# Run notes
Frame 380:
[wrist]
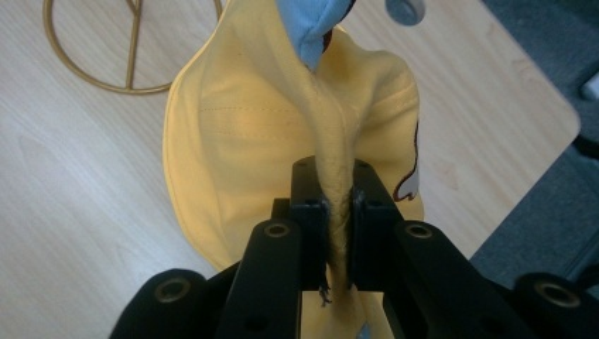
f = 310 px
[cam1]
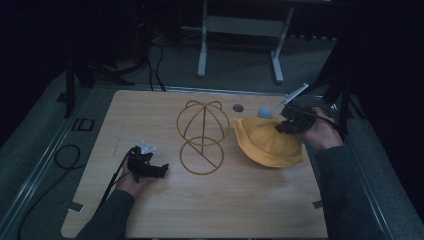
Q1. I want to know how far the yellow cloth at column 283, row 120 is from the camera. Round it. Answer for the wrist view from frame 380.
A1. 13 cm

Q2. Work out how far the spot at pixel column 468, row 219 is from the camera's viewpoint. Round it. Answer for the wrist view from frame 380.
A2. 33 cm

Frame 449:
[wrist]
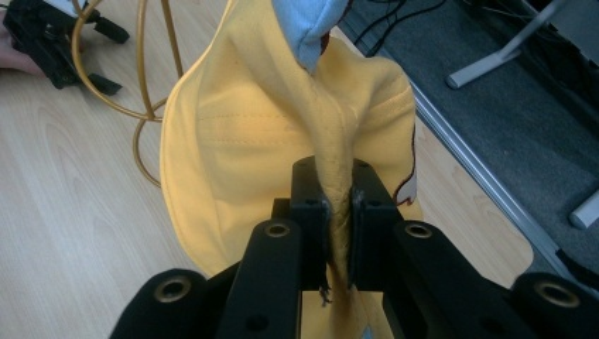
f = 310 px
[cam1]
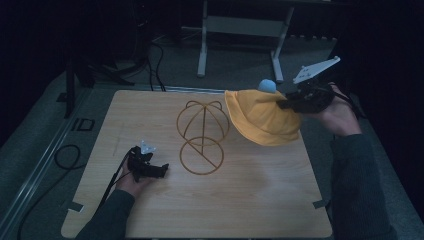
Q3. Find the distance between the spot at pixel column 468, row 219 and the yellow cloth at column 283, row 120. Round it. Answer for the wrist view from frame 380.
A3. 29 cm

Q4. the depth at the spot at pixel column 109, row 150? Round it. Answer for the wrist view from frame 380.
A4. 28 cm

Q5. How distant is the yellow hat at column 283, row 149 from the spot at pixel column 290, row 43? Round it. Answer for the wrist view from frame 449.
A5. 5 cm

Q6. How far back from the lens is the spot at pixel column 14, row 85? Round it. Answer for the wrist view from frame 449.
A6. 41 cm

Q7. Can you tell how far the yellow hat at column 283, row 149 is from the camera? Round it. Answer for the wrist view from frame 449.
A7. 13 cm

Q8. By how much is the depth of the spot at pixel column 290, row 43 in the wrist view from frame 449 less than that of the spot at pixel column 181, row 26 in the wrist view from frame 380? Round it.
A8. 21 cm

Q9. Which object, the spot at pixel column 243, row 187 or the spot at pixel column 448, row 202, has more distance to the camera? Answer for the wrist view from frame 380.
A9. The spot at pixel column 448, row 202

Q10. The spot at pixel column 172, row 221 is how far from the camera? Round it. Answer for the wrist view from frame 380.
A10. 28 cm

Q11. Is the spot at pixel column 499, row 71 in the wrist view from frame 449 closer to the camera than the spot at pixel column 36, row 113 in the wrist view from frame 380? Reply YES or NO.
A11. NO

